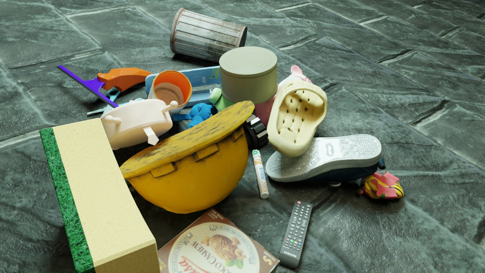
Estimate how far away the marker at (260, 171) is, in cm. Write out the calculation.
Edge pixels: (255, 149), (265, 198)
True size across the view ≈ 10.3 cm
Apparent size = √((265 − 255)² + (198 − 149)²) = 50 px
Focal length ≈ 350 px
Distance = focal length × true size / apparent size = 350 × 10.3 / 50 = 72.1 cm
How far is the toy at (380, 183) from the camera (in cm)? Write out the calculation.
Edge pixels: (358, 190), (403, 192)
True size across the view ≈ 9.4 cm
Apparent size = √((403 − 358)² + (192 − 190)²) = 45 px
Distance = focal length × true size / apparent size = 350 × 9.4 / 45 = 73.1 cm
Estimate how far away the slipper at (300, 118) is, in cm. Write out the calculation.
Edge pixels: (311, 83), (280, 152)
True size across the view ≈ 15.6 cm
Apparent size = √((311 − 280)² + (152 − 83)²) = 76 px
Distance = focal length × true size / apparent size = 350 × 15.6 / 76 = 71.8 cm
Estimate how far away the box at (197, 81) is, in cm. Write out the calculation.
Edge pixels: (146, 93), (220, 84)
True size across the view ≈ 18.4 cm
Apparent size = √((220 − 146)² + (93 − 84)²) = 75 px
Distance = focal length × true size / apparent size = 350 × 18.4 / 75 = 85.9 cm
